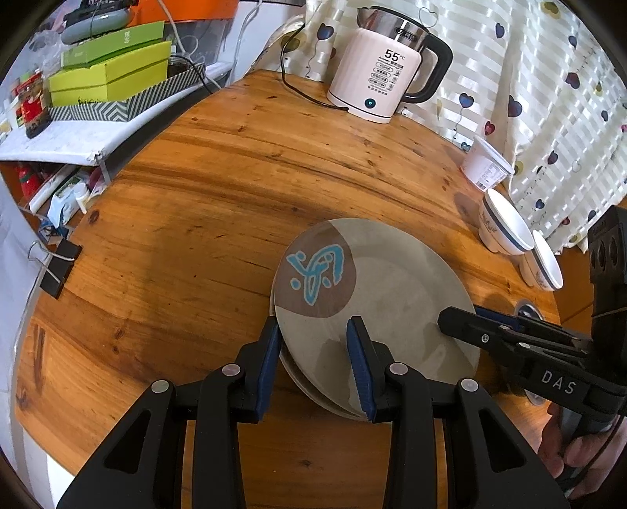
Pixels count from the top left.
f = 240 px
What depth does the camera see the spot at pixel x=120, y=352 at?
About 110 millimeters from the camera.

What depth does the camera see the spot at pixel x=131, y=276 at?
About 138 millimeters from the camera.

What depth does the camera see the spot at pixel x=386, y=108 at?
About 379 millimeters from the camera.

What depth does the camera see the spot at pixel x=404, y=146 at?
About 376 millimeters from the camera.

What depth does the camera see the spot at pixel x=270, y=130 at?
About 275 millimeters from the camera.

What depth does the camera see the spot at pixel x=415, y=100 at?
About 392 millimeters from the camera.

